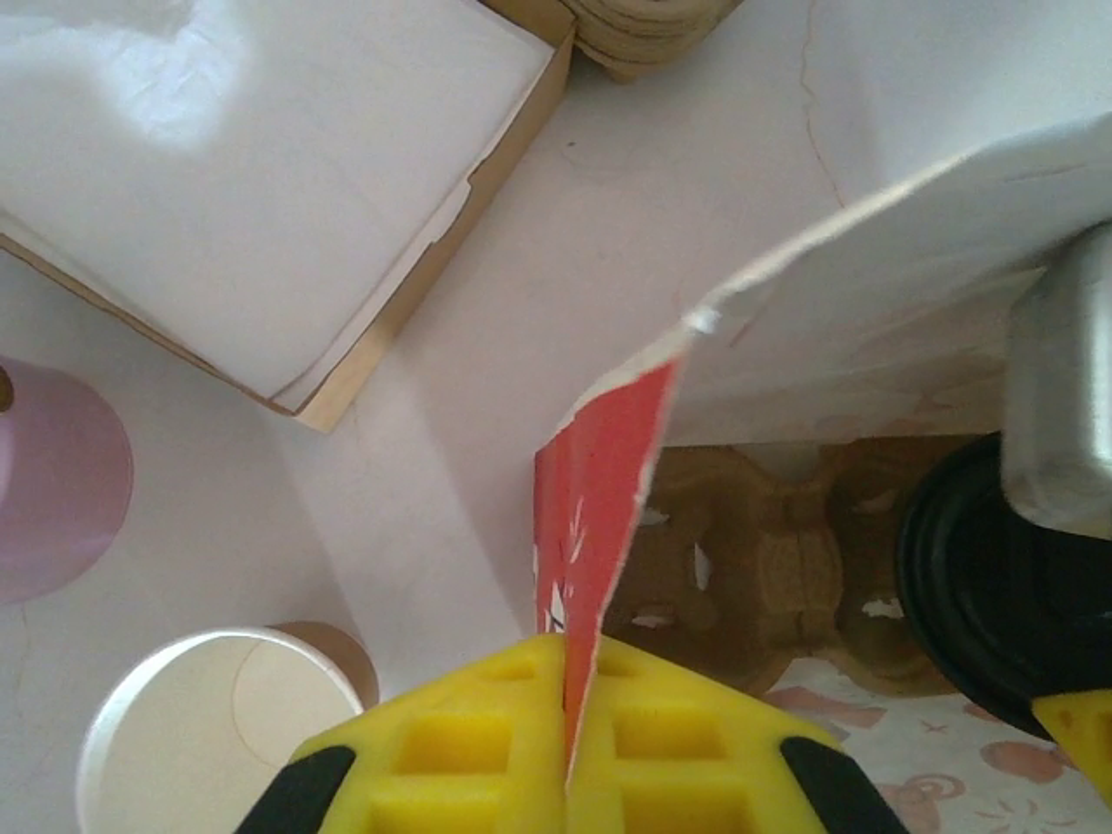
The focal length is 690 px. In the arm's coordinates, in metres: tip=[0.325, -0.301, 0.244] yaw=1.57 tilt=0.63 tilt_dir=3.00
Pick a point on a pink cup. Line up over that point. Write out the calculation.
Pink cup: pixel (52, 504)
Where the gripper would land: (522, 576)
Error right in the picture ≈ -0.178 m
Error up in the picture ≈ 0.033 m
Picture right, in the arm's axes = (cos(yaw), sin(yaw)) = (cos(1.57), sin(1.57)) = (0.001, 1.000)
Picture up, in the arm's axes = (-sin(yaw), cos(yaw)) = (-1.000, 0.001)
Move = error right × picture right + error up × picture up = -0.178 × (0.001, 1.000) + 0.033 × (-1.000, 0.001) = (-0.033, -0.178) m
Target = tip + move = (0.325, -0.301) + (-0.033, -0.178) = (0.292, -0.479) m
Length of the move = √((-0.033)² + (-0.178)²) = 0.181 m
Lined up already (within 0.02 m)? 0.181 ≥ 0.02, so no
